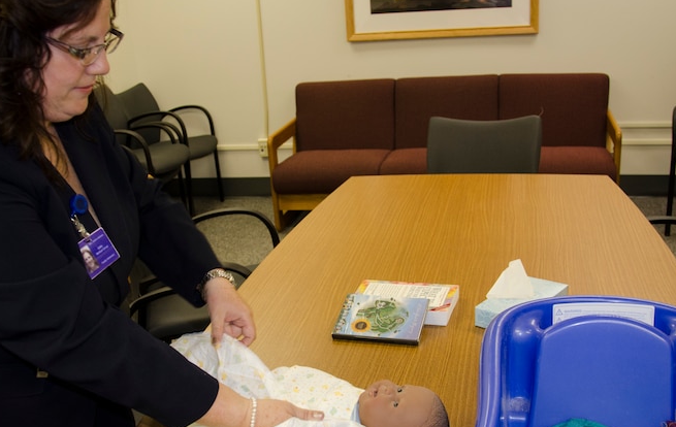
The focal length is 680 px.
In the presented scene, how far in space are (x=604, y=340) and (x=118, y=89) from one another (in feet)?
16.7

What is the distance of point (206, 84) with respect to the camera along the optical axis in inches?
216

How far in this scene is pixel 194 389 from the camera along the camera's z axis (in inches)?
44.7

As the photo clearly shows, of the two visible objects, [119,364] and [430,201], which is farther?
[430,201]

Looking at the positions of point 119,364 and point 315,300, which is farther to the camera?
point 315,300

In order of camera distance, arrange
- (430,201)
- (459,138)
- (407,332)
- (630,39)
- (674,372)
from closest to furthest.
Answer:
1. (674,372)
2. (407,332)
3. (430,201)
4. (459,138)
5. (630,39)

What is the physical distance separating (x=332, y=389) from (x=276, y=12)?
4.37 metres

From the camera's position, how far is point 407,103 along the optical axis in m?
5.01

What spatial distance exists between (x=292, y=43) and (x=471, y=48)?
4.41 feet

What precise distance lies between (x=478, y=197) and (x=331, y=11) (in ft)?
9.83

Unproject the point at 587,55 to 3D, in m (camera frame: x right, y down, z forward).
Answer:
(1.75, -1.11, 4.89)

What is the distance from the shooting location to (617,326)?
109cm

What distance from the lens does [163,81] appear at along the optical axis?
5562mm

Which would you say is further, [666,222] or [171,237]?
[666,222]

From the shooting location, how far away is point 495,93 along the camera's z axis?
16.0ft

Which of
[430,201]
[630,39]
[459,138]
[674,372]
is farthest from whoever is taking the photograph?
[630,39]

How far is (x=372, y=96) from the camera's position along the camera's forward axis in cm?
505

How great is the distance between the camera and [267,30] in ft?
17.4

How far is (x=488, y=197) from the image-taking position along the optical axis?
8.54 feet

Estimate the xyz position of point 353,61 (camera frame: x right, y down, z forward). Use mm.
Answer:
(116, -1159, 5244)

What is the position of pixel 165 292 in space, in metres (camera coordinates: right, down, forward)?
(-0.55, 0.25, 2.16)

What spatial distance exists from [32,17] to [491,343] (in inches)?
35.6

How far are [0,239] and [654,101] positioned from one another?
15.8 ft
